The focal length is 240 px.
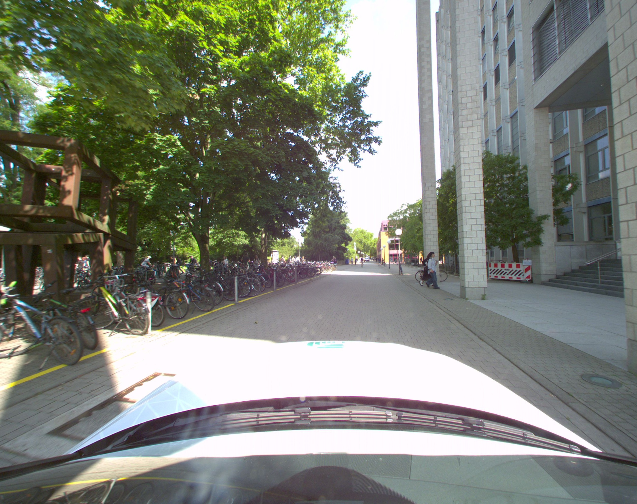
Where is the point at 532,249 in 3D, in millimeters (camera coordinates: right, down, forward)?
(11074, -71, 12579)

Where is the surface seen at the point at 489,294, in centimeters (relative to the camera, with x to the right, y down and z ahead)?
(605, 157, 869)

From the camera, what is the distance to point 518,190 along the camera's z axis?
15.8 meters

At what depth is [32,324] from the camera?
3.49 meters

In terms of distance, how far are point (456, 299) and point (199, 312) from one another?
7.74 m

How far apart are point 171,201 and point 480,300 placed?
32.8 ft

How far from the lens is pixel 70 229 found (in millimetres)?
7864

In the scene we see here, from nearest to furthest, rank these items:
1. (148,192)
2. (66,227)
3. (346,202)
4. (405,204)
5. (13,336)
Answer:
(13,336)
(148,192)
(66,227)
(346,202)
(405,204)

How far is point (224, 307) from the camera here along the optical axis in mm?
6996

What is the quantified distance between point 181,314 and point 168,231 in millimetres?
9840

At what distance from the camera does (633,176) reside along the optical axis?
2747 millimetres

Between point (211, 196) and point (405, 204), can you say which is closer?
point (211, 196)

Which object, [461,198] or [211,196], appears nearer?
[461,198]

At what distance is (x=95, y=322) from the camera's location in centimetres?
375

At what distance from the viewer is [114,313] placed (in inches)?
187

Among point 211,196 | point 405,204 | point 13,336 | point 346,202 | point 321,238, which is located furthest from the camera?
point 405,204

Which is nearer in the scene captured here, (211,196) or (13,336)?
(13,336)

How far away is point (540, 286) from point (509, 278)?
12.4 feet

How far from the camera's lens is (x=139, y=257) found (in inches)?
1119

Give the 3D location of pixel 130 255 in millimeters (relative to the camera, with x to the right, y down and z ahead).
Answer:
(-8211, 195, 10160)

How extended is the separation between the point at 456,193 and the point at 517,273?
10.3 metres

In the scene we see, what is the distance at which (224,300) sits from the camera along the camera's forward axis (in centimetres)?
738

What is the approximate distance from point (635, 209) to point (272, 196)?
846cm
